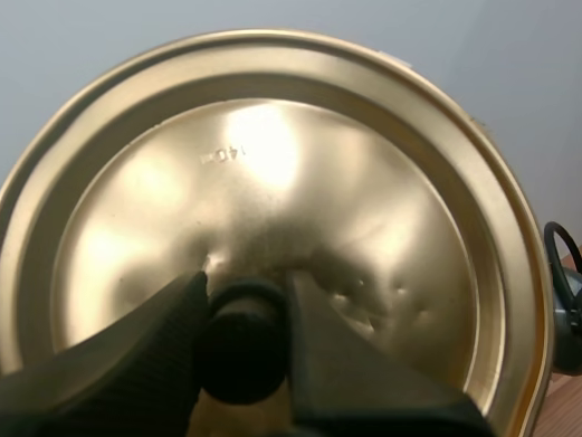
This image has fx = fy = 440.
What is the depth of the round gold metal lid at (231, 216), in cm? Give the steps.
Actual size ≈ 15.8 cm
Opposite edges: (4, 186), (541, 258)
Size in pixels = sqrt((541 - 4)^2 + (258 - 186)^2) = 542 px
Depth = focal length * actual size / size in pixels = 440 * 15.8 / 542 = 12.8 cm
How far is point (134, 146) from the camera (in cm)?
13.7
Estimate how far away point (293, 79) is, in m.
0.129
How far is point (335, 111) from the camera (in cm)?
13.4
